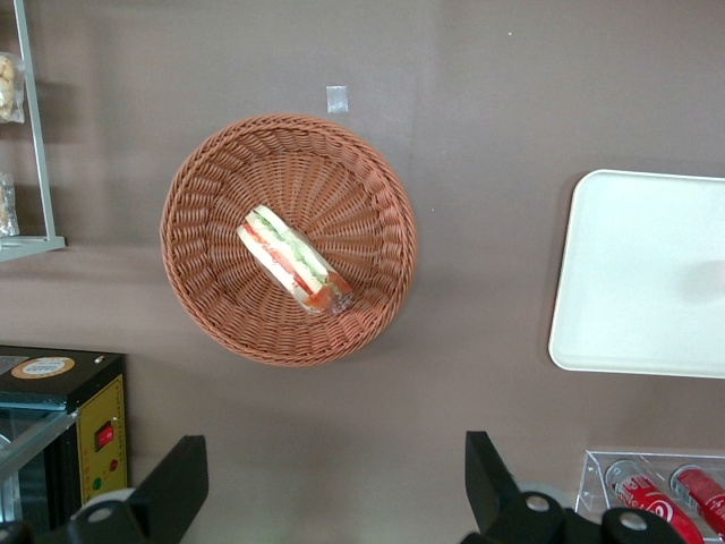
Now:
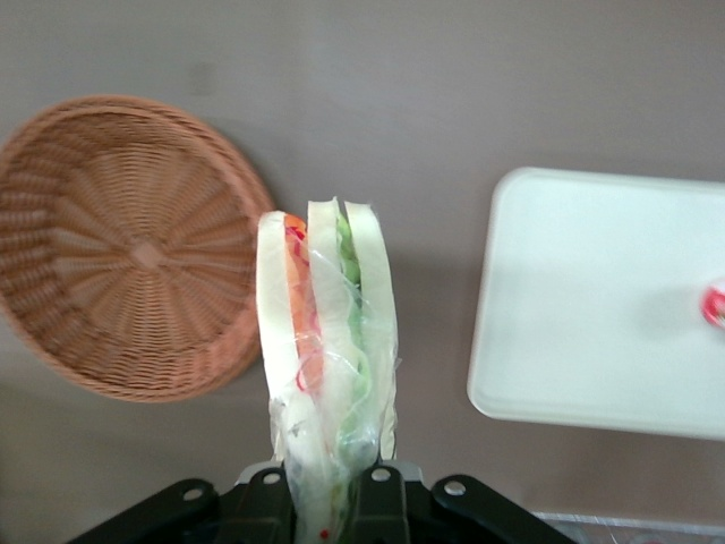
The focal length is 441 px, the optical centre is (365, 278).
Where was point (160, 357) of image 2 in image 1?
[296, 330]
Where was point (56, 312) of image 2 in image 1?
[213, 292]
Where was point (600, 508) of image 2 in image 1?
[650, 444]
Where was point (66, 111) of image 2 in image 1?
[246, 127]
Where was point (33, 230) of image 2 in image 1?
[197, 225]
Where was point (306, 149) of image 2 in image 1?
[423, 155]
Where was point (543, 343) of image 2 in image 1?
[607, 309]
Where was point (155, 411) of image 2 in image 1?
[284, 378]
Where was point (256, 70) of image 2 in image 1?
[385, 92]
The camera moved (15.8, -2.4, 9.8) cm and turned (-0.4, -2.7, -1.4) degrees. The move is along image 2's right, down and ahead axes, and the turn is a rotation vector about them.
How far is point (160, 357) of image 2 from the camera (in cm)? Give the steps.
In image 1: (296, 330)
Lens distortion: small
With the camera's turn undone = (296, 330) rotated by (0.4, 2.7, 1.4) degrees = (316, 325)
Disparity in x = 316 - 160 = 156 px
Pixels from centre = 316 - 365 = -49 px
Depth = (focal length · move right - pixels from centre · move ahead) / disparity = (441 · 15.8 - (-49) · 9.8) / 156 = (6967.8 - (-480.2)) / 156 = 7448 / 156 = 47.7 cm
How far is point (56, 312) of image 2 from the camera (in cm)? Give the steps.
In image 1: (213, 292)
Lens distortion: small
With the camera's turn undone = (213, 292) rotated by (0.4, 2.7, 1.4) degrees = (236, 285)
Disparity in x = 236 - 56 = 180 px
Pixels from centre = 236 - 365 = -129 px
Depth = (focal length · move right - pixels from centre · move ahead) / disparity = (441 · 15.8 - (-129) · 9.8) / 180 = (6967.8 - (-1264.2)) / 180 = 8232 / 180 = 45.7 cm
